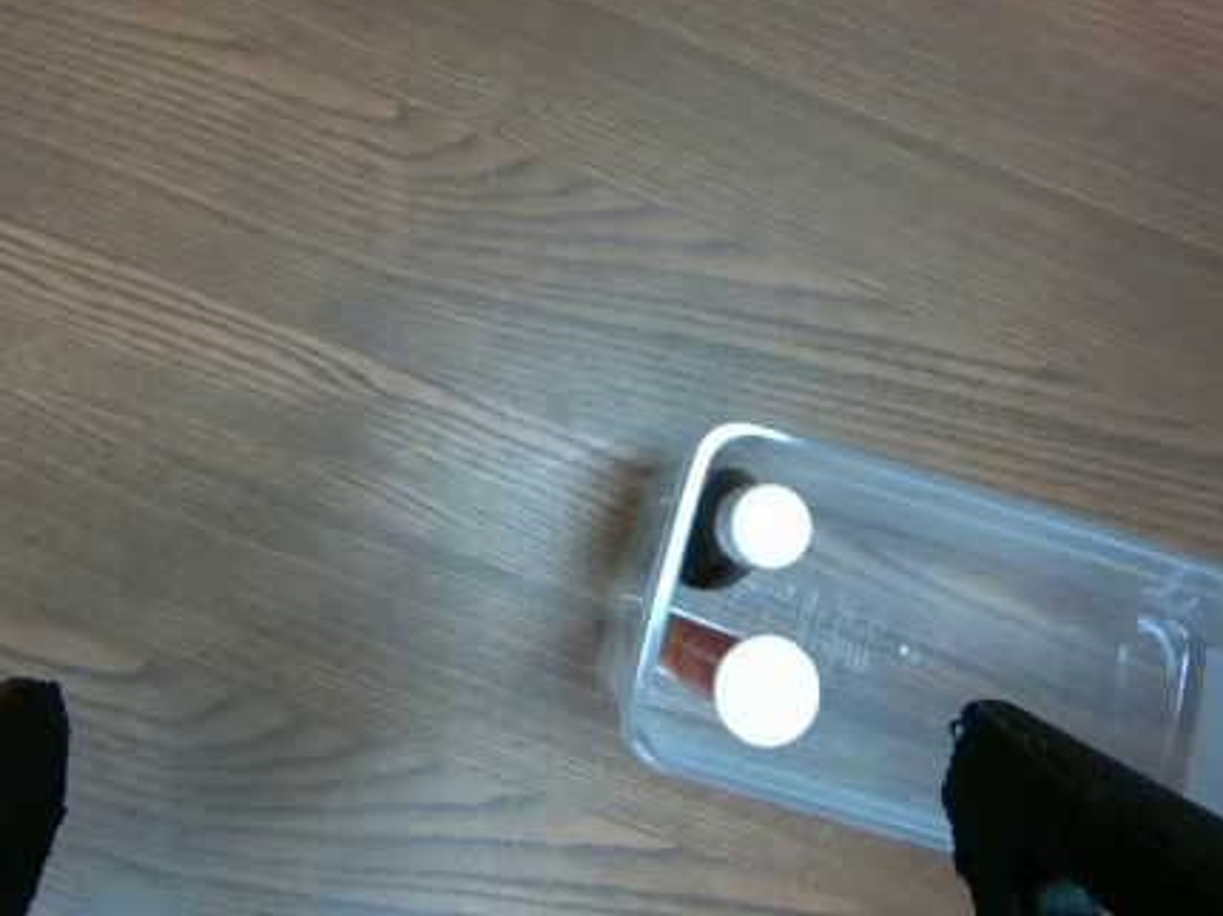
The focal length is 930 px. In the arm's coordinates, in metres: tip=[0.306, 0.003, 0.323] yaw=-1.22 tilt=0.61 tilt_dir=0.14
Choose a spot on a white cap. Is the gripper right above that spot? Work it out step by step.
White cap: at (769, 689)
Where the gripper would land: (394, 579)
Error right in the image ≈ 0.115 m
Error up in the image ≈ -0.027 m
Image right, in the arm's axes = (cos(yaw), sin(yaw)) = (cos(-1.22), sin(-1.22)) = (0.344, -0.939)
Image up, in the arm's axes = (-sin(yaw), cos(yaw)) = (0.939, 0.344)
Move = error right × image right + error up × image up = 0.115 × (0.344, -0.939) + (-0.027) × (0.939, 0.344) = (0.014, -0.117) m
New position = tip + move = (0.306, 0.003) + (0.014, -0.117) = (0.320, -0.114) m
Distance to move = √(0.014² + (-0.117)²) = 0.118 m
Lined up (within 0.02 m)? 0.118 ≥ 0.02, so no
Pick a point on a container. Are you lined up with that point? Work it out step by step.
Container: at (959, 598)
Where the gripper would land: (394, 579)
Error right in the image ≈ 0.276 m
Error up in the image ≈ -0.007 m
Image right, in the arm's axes = (cos(yaw), sin(yaw)) = (cos(-1.22), sin(-1.22)) = (0.344, -0.939)
Image up, in the arm's axes = (-sin(yaw), cos(yaw)) = (0.939, 0.344)
Move = error right × image right + error up × image up = 0.276 × (0.344, -0.939) + (-0.007) × (0.939, 0.344) = (0.088, -0.262) m
New position = tip + move = (0.306, 0.003) + (0.088, -0.262) = (0.394, -0.259) m
Distance to move = √(0.088² + (-0.262)²) = 0.276 m
Lined up (within 0.02 m)? 0.276 ≥ 0.02, so no
